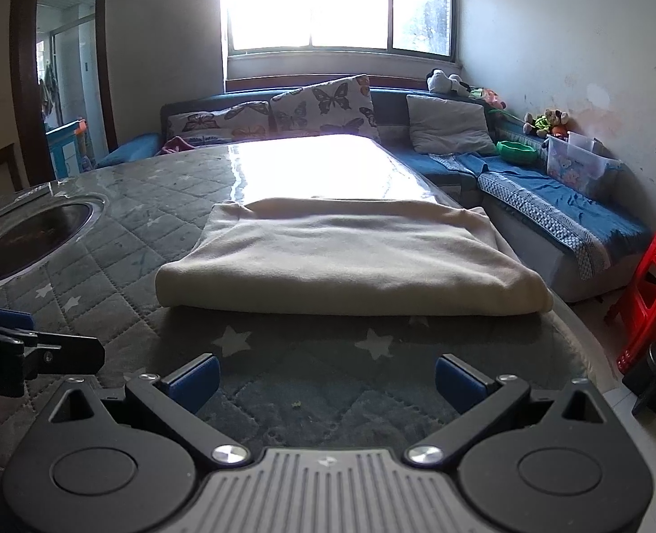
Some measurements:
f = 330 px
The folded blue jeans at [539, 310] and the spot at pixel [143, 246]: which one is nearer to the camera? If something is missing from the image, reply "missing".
missing
Point to any butterfly cushions, then give the depth in cm. If something is missing from the image, reply "missing".
[322, 104], 176.4 centimetres
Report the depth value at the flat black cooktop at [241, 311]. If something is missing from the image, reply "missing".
missing
